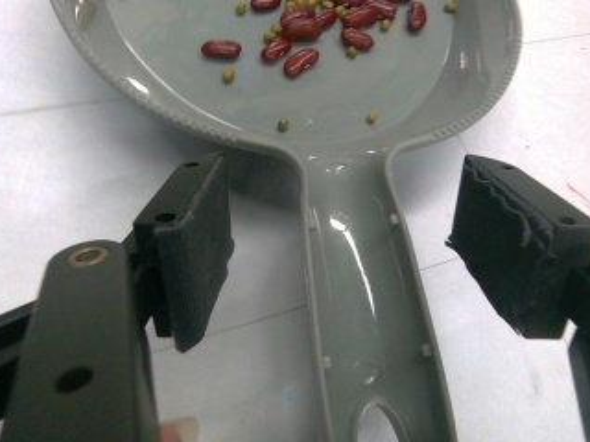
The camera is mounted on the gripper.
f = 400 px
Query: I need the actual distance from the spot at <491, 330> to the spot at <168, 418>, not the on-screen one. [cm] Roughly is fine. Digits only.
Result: 10
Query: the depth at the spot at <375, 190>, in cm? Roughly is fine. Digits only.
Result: 9
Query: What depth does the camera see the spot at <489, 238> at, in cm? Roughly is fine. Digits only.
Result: 8
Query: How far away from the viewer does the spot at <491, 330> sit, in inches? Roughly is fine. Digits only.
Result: 5
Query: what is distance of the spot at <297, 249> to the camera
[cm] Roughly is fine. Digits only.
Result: 14
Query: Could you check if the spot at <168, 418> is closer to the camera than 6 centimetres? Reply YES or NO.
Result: NO
